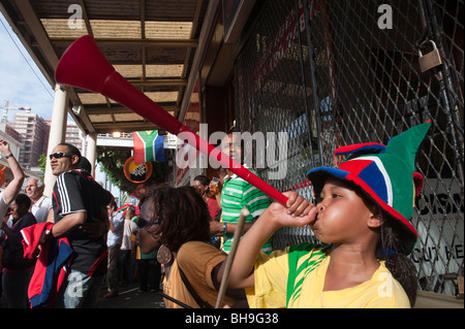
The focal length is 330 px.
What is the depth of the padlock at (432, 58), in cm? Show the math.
Endpoints: (423, 41), (432, 69)
Actual size ≈ 11.3 cm
Size in the image = √((432 − 423)² + (69 − 41)²) = 29 px
Distance from the camera = focal length × actual size ÷ size in the image = 330 × 11.3 ÷ 29 = 128.6 cm
